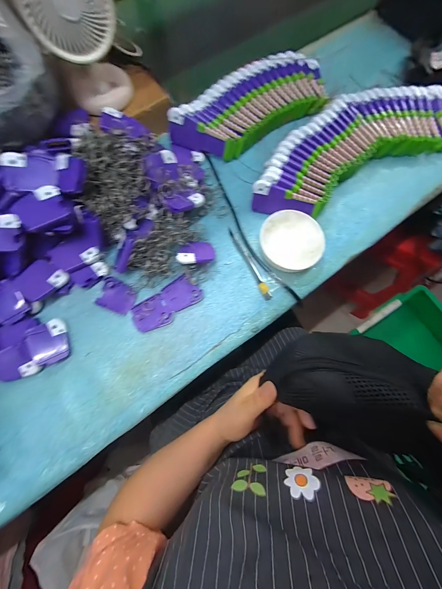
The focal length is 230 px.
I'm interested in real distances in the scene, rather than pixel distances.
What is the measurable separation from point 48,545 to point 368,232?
1.030m

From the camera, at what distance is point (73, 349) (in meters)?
0.358

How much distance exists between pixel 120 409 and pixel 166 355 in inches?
3.93

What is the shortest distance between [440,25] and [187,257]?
0.717 m

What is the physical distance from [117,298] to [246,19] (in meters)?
1.188

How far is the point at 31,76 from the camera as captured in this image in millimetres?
278

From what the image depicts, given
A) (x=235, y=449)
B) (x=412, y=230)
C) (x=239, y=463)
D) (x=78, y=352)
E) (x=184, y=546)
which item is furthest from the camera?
(x=412, y=230)

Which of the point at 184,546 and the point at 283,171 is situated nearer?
the point at 184,546

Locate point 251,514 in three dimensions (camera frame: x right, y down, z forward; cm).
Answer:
(2.8, 20.5, 21.2)

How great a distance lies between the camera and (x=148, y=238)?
35.7cm

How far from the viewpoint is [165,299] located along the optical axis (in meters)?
0.379

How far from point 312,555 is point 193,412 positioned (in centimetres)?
30.8

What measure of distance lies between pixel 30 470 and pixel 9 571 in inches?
16.11

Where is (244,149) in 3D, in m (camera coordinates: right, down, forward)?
(0.046, -0.280, 0.442)

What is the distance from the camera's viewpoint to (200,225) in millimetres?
389

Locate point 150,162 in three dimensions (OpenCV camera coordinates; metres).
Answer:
(-0.105, -0.197, 0.341)

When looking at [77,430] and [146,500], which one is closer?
[146,500]

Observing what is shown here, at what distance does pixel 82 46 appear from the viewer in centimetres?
31.3

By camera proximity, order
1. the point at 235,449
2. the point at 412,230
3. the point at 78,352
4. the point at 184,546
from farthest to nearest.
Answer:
the point at 412,230
the point at 78,352
the point at 235,449
the point at 184,546

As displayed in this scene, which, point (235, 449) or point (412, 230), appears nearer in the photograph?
point (235, 449)

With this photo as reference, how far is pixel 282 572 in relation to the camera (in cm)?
16.2

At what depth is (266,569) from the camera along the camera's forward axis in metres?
0.166

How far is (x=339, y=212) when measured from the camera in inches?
16.72
